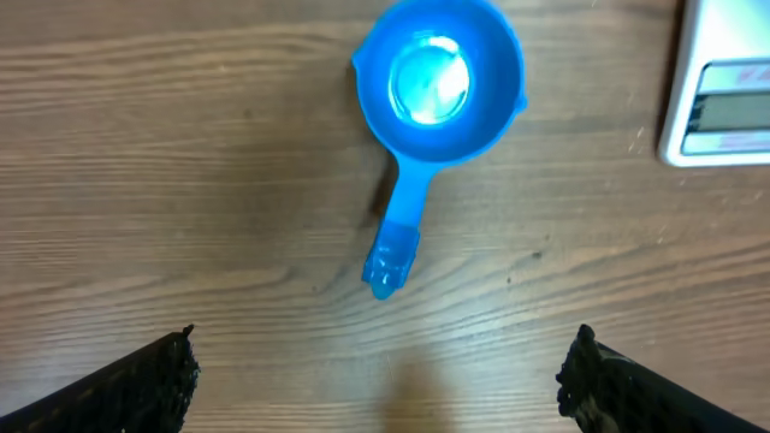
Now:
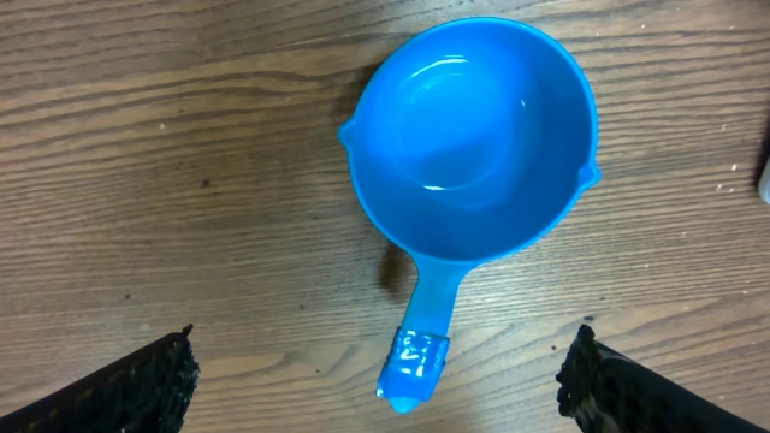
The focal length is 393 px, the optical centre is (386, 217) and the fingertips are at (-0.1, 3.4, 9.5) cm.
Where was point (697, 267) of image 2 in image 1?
[619, 215]
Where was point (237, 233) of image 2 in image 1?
[265, 157]
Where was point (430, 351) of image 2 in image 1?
[404, 242]
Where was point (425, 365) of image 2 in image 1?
[400, 255]
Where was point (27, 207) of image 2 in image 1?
[109, 123]
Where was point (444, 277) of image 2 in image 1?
[418, 175]
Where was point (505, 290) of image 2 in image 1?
[469, 223]
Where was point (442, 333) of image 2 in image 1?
[414, 226]
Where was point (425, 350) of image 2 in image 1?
[400, 241]
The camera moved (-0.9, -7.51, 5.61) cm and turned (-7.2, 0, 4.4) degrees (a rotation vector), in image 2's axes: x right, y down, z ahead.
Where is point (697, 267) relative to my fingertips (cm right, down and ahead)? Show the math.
Match in image 1: (619, 215)
Lens distortion: small
With the camera's turn undone = (619, 215) rotated by (7.2, 0, -4.4) degrees = (619, 147)
Shift in y = 147 − 267 = -120 px
Pixels from centre = 147 − 217 = -70 px
Depth = (focal length × move down − pixels from centre × move ahead) ÷ shift = (393 × (-7.51) − (-70) × 5.61) ÷ (-120) = (-2951.43 − (-392.7)) ÷ (-120) = -2558.73 ÷ (-120) = 21.3 cm
Right of the camera ≈ 17.1 cm
Down from the camera ≈ 2.8 cm
From the fingertips = (right, down, depth) − fingertips = (17.1, 2.8, 21.3) − (-0.1, 3.4, 9.5) = (17.2, -0.6, 11.8) cm
Between the fingers? no
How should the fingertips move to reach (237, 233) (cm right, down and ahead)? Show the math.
Match in image 1: (265, 157)
Lens distortion: small
With the camera's turn undone = (265, 157) rotated by (7.2, 0, -4.4) degrees = (256, 115)
Shift in y = 115 − 233 = -118 px
Pixels from centre = 115 − 217 = -102 px
Depth = (focal length × move down − pixels from centre × move ahead) ÷ shift = (393 × (-7.51) − (-102) × 5.61) ÷ (-118) = (-2951.43 − (-572.22)) ÷ (-118) = -2379.21 ÷ (-118) = 20.2 cm
Right of the camera = (x − centre x) × depth ÷ focal length = (237 − 386) × 20.2 ÷ 393 = -7.7 cm
Down from the camera = (y − centre y) × depth ÷ focal length = (233 − 217) × 20.2 ÷ 393 = 0.8 cm
From the fingertips = (right, down, depth) − fingertips = (-7.7, 0.8, 20.2) − (-0.1, 3.4, 9.5) = (-7.6, -2.6, 10.7) cm
Between the fingers? no
